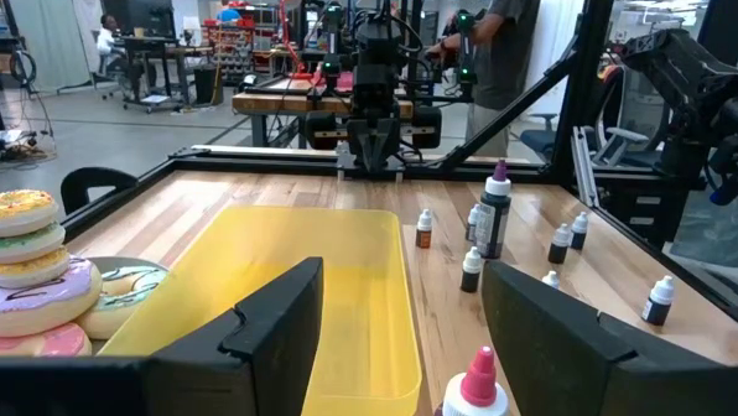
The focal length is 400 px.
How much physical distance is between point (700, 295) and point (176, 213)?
63.4cm

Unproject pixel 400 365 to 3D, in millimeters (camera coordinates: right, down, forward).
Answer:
(23, 113, 286)

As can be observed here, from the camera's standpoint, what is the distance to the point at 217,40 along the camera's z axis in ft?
13.365

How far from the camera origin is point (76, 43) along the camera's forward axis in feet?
13.529

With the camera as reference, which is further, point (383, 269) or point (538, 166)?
point (538, 166)

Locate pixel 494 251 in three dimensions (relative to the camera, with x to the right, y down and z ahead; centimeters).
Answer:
(15.0, 5.2, 47.5)

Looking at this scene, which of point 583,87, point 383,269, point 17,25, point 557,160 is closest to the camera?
point 383,269

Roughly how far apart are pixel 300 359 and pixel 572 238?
19.61 inches

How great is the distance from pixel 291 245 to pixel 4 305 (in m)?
0.241

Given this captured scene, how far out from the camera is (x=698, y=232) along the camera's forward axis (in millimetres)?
2195

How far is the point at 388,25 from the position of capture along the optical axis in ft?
1.837

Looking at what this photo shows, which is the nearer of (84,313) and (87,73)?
(84,313)

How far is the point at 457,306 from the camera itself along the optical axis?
381 millimetres

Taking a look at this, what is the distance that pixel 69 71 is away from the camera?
415.2 centimetres

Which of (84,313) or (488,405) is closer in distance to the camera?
(488,405)

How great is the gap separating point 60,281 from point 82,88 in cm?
505.3

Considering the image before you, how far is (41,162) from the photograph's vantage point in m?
2.880

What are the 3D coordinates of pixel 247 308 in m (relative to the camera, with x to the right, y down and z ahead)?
(-0.022, 0.019, 0.074)

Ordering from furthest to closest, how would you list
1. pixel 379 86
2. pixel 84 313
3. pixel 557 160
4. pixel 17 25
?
1. pixel 17 25
2. pixel 557 160
3. pixel 379 86
4. pixel 84 313

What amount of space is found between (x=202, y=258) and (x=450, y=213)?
348 millimetres

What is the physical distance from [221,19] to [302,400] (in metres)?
4.558

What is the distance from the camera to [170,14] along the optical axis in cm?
422.3

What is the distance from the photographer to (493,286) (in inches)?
3.92
